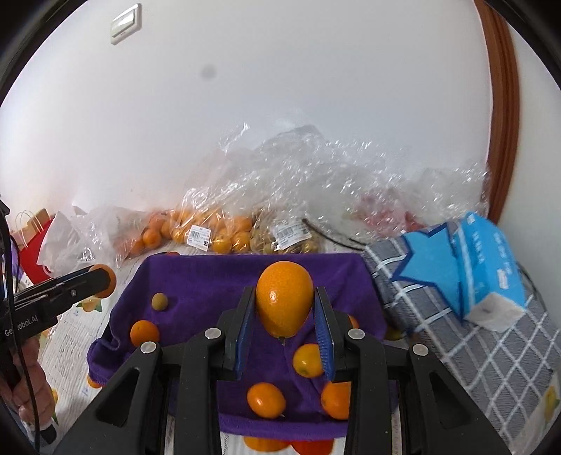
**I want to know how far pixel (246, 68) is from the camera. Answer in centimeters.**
28 cm

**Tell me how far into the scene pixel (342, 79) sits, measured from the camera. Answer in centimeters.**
29 cm

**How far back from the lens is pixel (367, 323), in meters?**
0.20 m

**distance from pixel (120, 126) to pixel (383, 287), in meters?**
0.58 m

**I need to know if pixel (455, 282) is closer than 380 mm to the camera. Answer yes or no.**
Yes

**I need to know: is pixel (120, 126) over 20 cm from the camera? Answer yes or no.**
Yes

